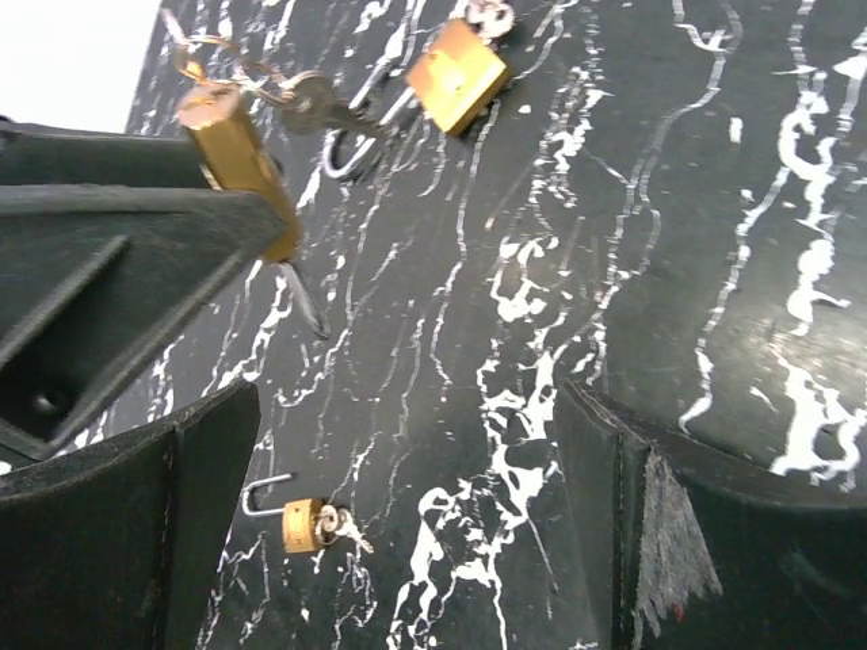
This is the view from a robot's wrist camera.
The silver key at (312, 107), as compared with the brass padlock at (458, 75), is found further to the left in the image.
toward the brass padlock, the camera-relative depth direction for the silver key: farther
